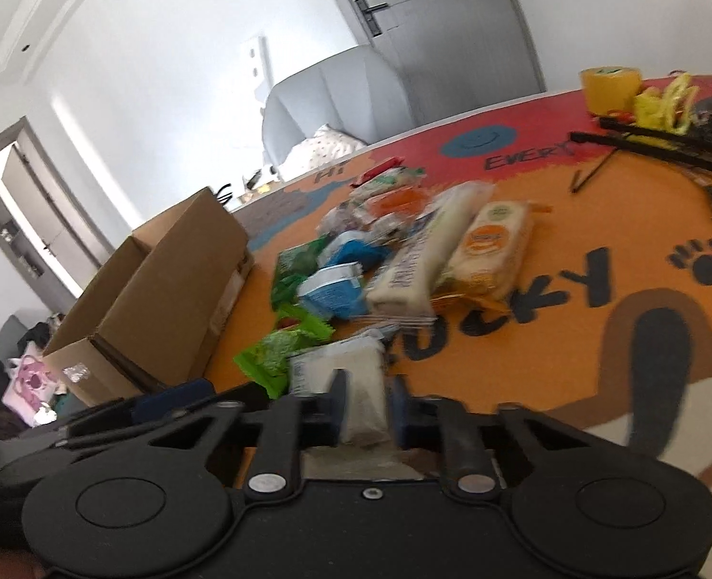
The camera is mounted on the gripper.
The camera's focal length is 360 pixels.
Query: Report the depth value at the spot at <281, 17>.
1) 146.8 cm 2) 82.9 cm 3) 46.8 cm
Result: 1) 146.8 cm
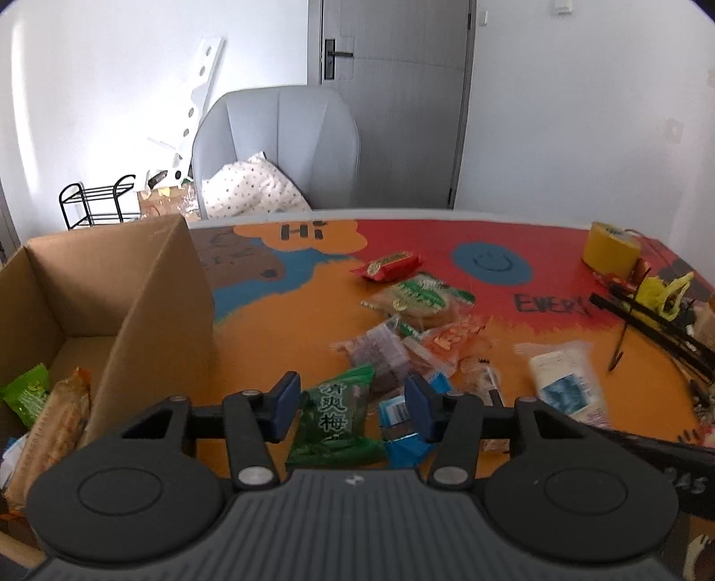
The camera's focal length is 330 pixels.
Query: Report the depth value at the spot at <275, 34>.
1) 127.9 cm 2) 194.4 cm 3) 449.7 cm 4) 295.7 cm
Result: 1) 127.9 cm
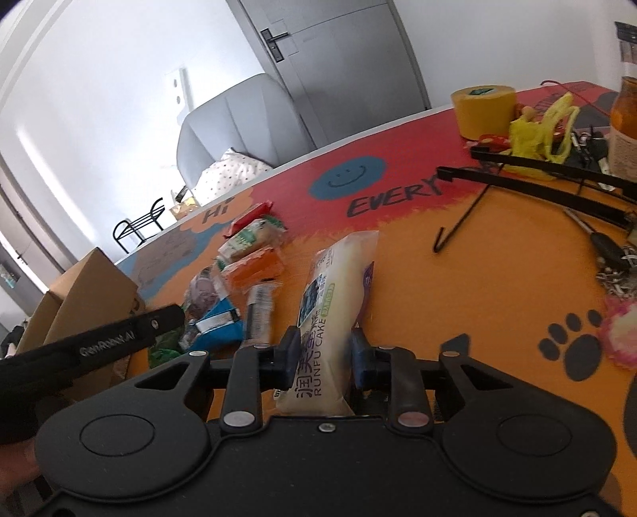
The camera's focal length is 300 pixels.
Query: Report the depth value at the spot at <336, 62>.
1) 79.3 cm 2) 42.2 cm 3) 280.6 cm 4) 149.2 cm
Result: 4) 149.2 cm
